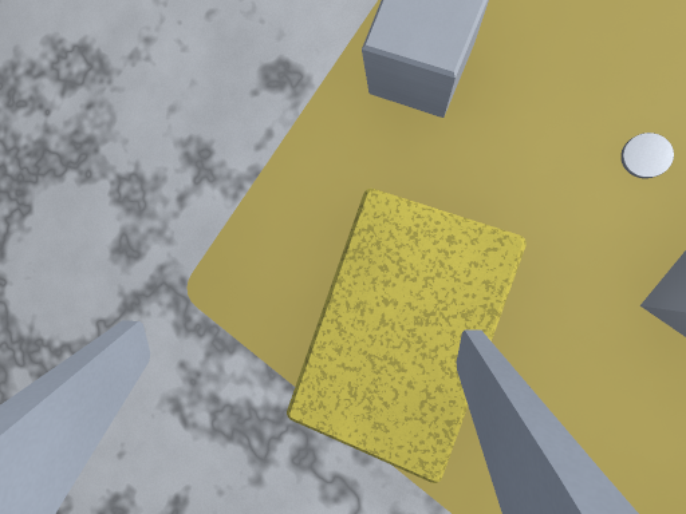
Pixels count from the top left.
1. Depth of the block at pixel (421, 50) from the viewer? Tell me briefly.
Maybe 13.5 centimetres.
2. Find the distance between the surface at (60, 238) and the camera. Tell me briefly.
It's 20.1 centimetres away.
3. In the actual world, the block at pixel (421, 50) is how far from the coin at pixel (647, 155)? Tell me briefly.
Close to 11.0 centimetres.
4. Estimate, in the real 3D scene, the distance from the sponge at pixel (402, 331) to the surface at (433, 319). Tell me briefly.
Roughly 1.3 centimetres.
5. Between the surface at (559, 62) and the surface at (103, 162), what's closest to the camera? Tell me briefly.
The nearer one is the surface at (559, 62).
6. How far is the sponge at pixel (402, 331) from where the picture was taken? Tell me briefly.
Estimated at 14.5 centimetres.
